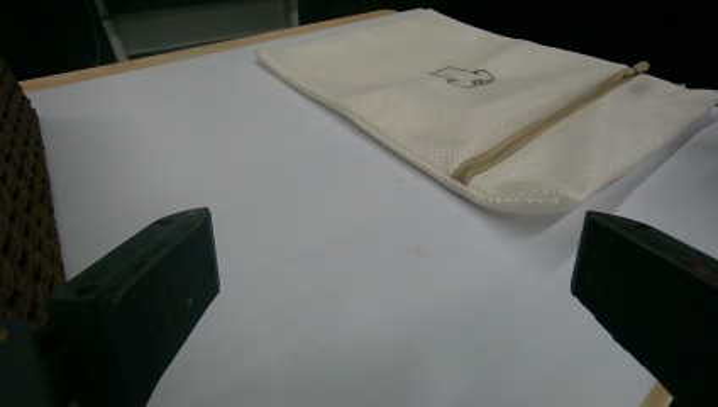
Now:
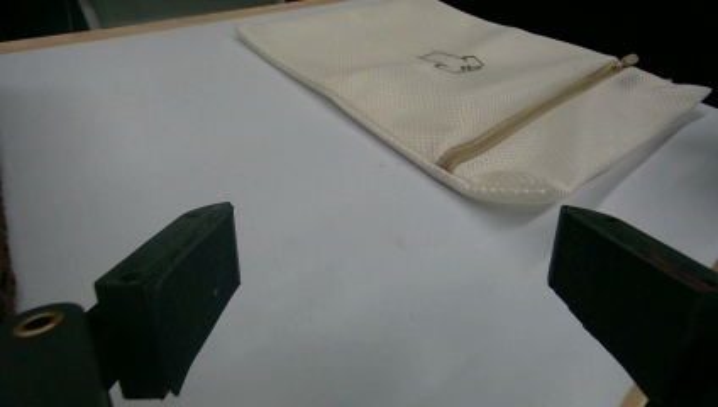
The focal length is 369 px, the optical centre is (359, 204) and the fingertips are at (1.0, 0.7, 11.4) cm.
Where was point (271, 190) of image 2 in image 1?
[290, 206]
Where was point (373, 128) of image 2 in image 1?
[389, 144]
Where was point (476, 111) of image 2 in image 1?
[489, 124]
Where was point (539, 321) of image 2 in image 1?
[558, 326]
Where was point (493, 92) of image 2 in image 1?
[505, 105]
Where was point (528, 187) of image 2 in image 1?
[541, 197]
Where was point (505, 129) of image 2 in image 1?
[518, 141]
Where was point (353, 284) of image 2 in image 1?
[372, 294]
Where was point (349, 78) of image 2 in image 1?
[365, 97]
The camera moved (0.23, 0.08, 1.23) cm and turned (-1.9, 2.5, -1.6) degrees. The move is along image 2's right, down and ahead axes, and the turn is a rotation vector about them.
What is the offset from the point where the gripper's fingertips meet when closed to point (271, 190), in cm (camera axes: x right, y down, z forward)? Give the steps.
Match in image 1: (290, 206)
Lens distortion: small
Corrected for the turn = (290, 206) rotated by (1.9, -2.5, 1.6) degrees = (273, 192)
Parallax in x = 273 - 271 = 2 px, too small to triangulate
Depth ≈ 23.9 cm
Right of the camera = (x - centre x) · depth / focal length = (271 - 359) · 23.9 / 369 = -5.7 cm
Down from the camera = (y - centre y) · depth / focal length = (190 - 204) · 23.9 / 369 = -0.9 cm
From the fingertips = (right, down, depth) - fingertips = (-5.7, -0.9, 23.9) - (1.0, 0.7, 11.4) = (-6.7, -1.6, 12.5) cm
Would the fingertips close on that exact spot? no
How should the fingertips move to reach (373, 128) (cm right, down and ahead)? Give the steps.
Match in image 1: (389, 144)
Lens distortion: small
Corrected for the turn = (389, 144) rotated by (1.9, -2.5, 1.6) degrees = (375, 132)
Parallax in y = 132 - 128 = 4 px, too small to triangulate
Depth ≈ 29.0 cm
Right of the camera = (x - centre x) · depth / focal length = (373 - 359) · 29.0 / 369 = 1.1 cm
Down from the camera = (y - centre y) · depth / focal length = (128 - 204) · 29.0 / 369 = -6.0 cm
From the fingertips = (right, down, depth) - fingertips = (1.1, -6.0, 29.0) - (1.0, 0.7, 11.4) = (0.1, -6.7, 17.6) cm
Would the fingertips close on that exact spot? no
